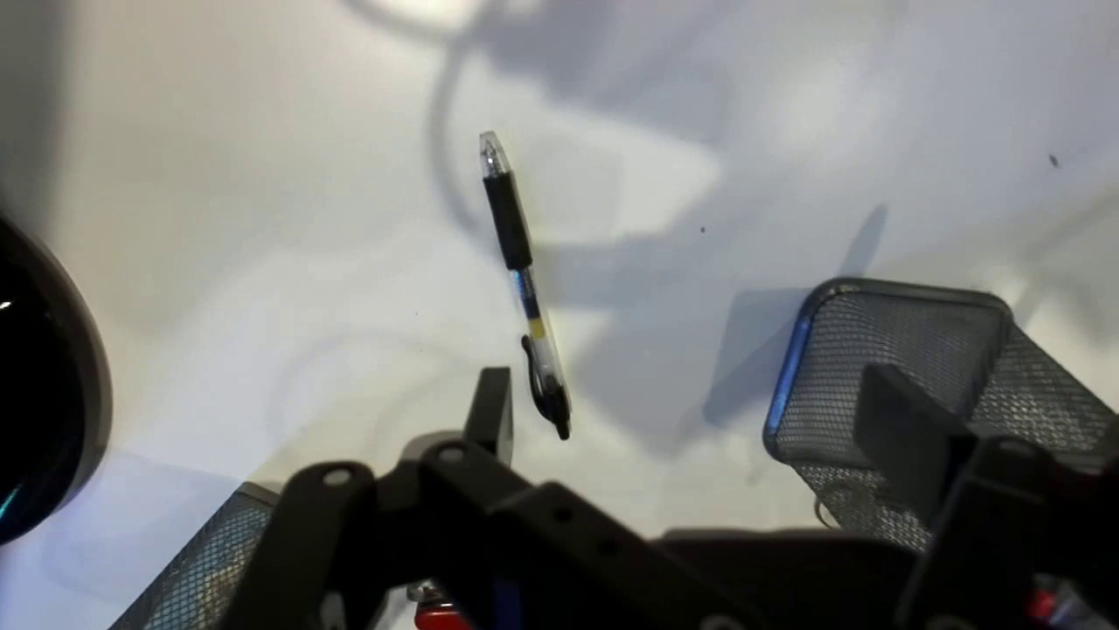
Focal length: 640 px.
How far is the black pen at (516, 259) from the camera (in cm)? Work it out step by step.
Real size: about 14.1 cm
Edges: (485, 132), (560, 437)
Size in the image = sqrt((560 - 485)^2 + (437 - 132)^2) = 314 px
Distance = focal length * real size / size in the image = 640 * 14.1 / 314 = 28.7 cm
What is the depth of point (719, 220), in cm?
26.6
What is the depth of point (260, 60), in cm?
23.8
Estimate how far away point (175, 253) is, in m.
0.266
